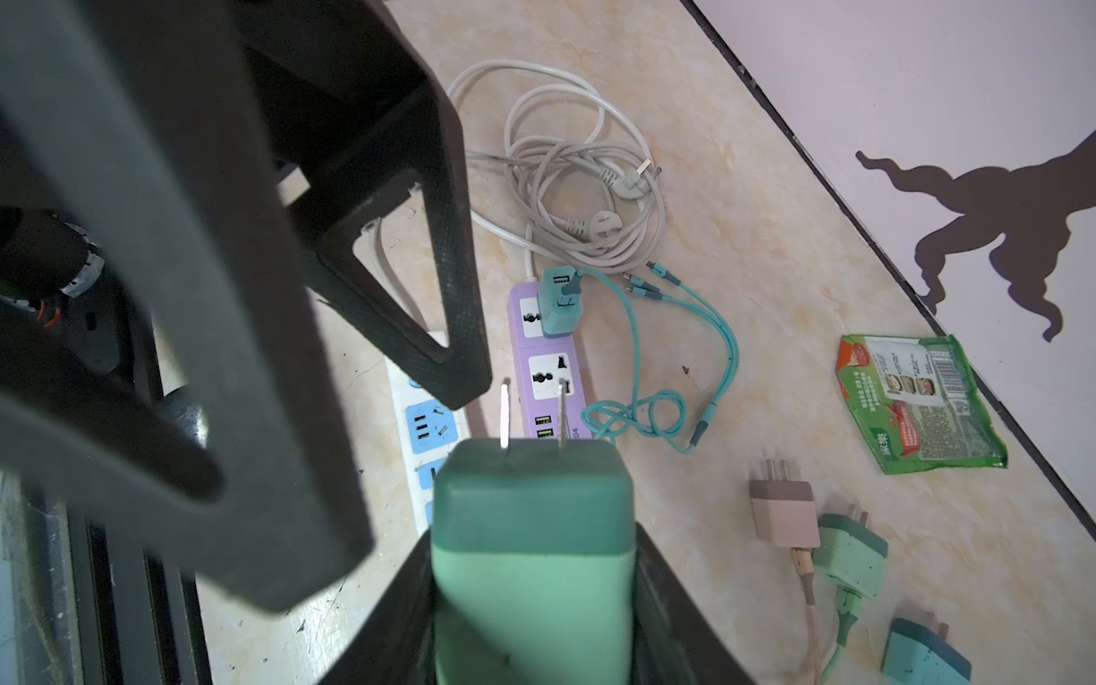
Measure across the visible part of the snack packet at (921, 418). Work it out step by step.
True size ~ 12.6 cm
Opposite edges: (917, 338), (925, 469)
Apparent size = sqrt((925 - 917)**2 + (469 - 338)**2) = 131 px
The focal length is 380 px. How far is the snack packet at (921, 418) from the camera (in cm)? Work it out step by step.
Distance = focal length * true size / apparent size = 380 * 12.6 / 131 = 36.5 cm
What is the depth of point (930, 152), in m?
0.413
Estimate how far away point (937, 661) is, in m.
0.284
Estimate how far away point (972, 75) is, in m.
0.370
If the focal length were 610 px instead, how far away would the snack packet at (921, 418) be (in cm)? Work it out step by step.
Distance = focal length * true size / apparent size = 610 * 12.6 / 131 = 58.7 cm
